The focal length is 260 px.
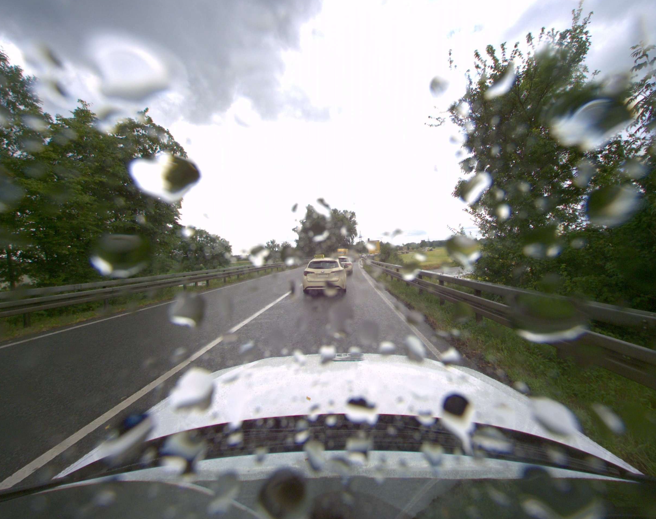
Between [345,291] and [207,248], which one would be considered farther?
[207,248]

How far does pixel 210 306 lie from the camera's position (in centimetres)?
853

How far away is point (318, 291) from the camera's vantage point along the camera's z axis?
10.6 meters

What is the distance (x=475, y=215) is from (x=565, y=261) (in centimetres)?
299

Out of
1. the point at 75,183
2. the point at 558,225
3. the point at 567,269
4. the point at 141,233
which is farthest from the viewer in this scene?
the point at 141,233

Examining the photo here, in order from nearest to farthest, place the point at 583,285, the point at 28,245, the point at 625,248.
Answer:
the point at 625,248 < the point at 583,285 < the point at 28,245

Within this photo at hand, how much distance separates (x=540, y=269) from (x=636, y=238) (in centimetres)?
177

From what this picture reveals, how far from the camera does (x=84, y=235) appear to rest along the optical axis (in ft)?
33.9

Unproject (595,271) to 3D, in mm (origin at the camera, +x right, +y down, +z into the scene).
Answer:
(5451, 251, 5092)

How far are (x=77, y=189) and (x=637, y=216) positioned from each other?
1499 cm

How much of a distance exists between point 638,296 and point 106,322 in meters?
11.1

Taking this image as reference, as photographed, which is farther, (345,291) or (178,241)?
(178,241)

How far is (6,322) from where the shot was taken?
292 inches

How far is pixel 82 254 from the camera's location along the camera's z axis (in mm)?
10719

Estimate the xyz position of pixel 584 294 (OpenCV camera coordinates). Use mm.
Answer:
(4924, 652, 4812)

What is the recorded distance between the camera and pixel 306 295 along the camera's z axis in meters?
10.2

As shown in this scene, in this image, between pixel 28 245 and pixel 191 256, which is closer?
pixel 28 245

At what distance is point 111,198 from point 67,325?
7.88m

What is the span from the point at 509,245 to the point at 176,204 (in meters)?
16.0

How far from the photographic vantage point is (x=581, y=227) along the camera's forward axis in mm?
5579

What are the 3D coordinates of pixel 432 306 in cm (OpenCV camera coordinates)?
(272, 120, 669)

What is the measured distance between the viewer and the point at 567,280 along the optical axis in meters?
4.87

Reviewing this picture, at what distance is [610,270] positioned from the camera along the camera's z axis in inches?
166
